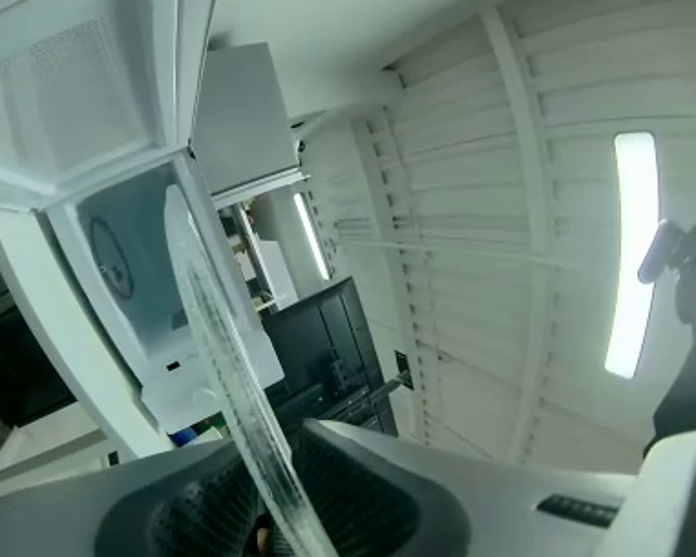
Prompt: From this vantage point, how far off is the point at (495, 271), in feet?
Response: Its depth is about 7.2 ft.

Prompt: Which has the larger distance to the camera, the point at (523, 198) or the point at (435, 130)?
Response: The point at (435, 130) lies farther out.

Prompt: How far does the point at (455, 278) sit from the point at (284, 196), in feet?
Response: 7.8 ft

Prompt: From where this photo was taken, how far away is the point at (284, 196), in feet?
Response: 11.9 ft from the camera.

Prompt: Give me the depth of the point at (455, 278). Report lengths in feet.
Response: 8.5 ft from the camera.

Prompt: I'd like the distance from the camera to the point at (375, 212). Report lengths in feet.
Response: Estimated at 9.3 ft.

Prompt: Please determine how far apart the point at (435, 130) and the point at (375, 212) are. Report lengths in feet.
Response: About 3.3 ft, straight-line.

